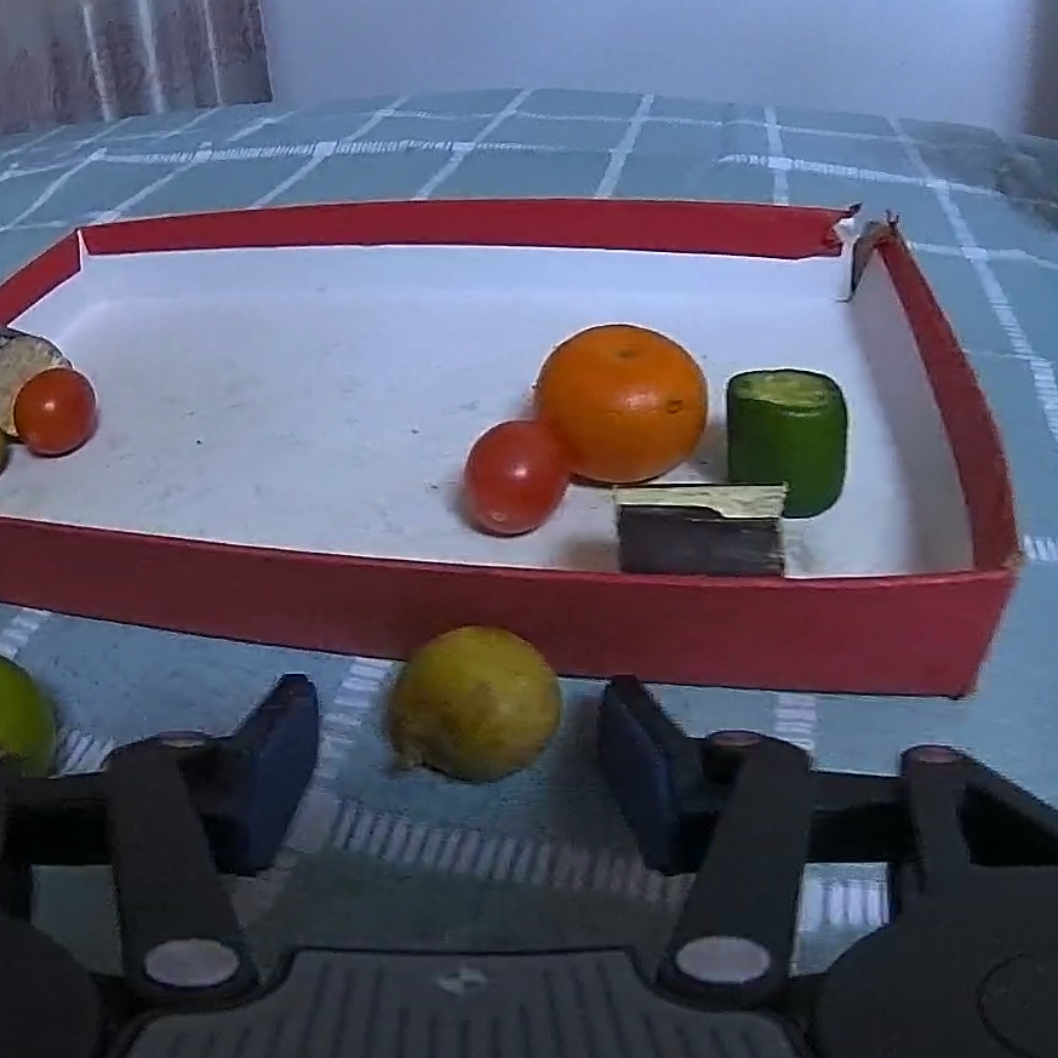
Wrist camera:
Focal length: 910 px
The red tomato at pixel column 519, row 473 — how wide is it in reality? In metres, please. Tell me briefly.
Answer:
It measures about 0.025 m.
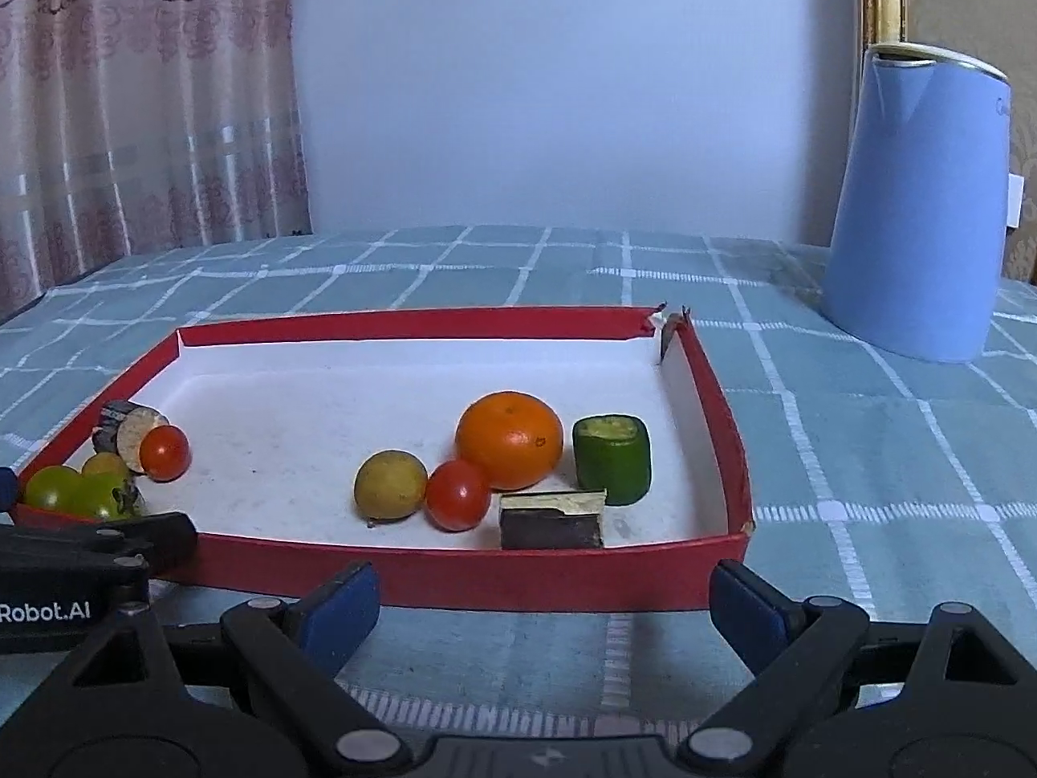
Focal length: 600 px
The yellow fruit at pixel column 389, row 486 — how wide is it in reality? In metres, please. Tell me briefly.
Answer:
It measures about 0.029 m.
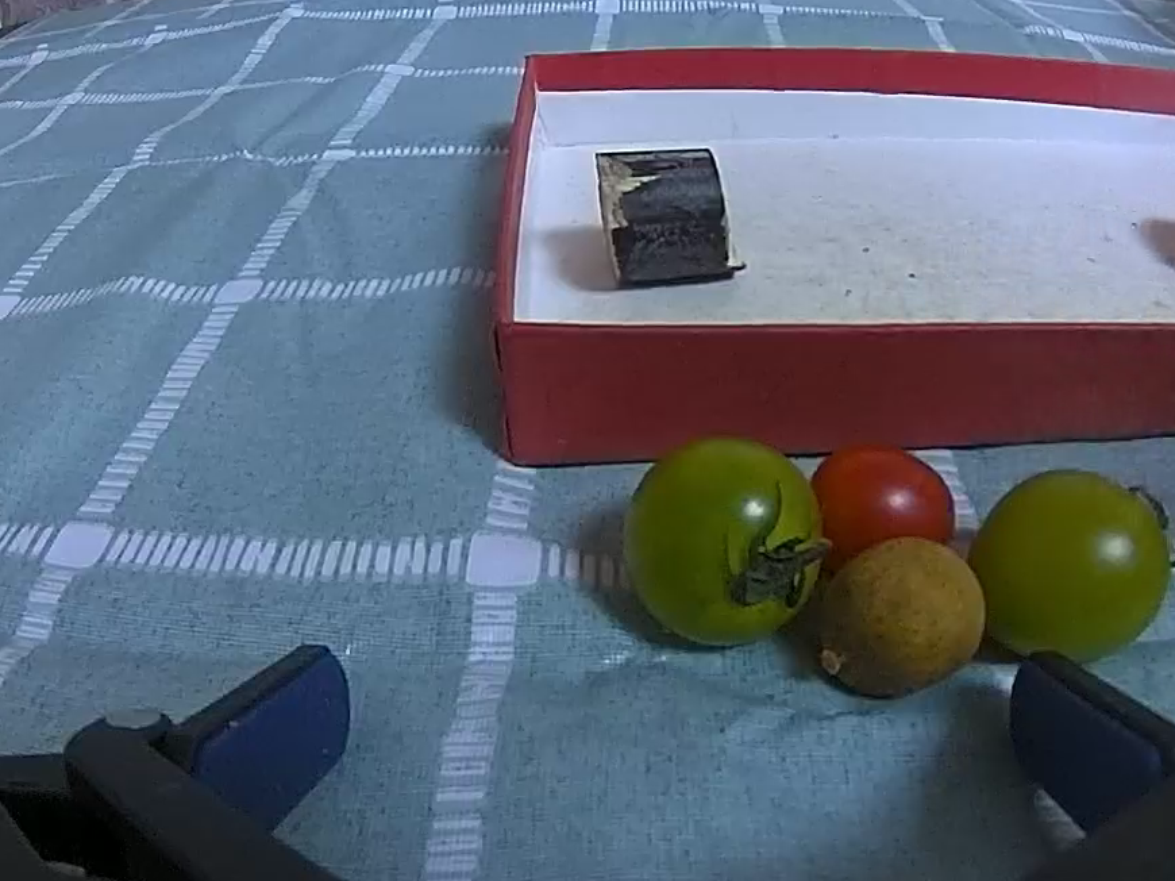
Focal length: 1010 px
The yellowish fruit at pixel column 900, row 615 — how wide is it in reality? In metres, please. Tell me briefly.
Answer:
It measures about 0.028 m.
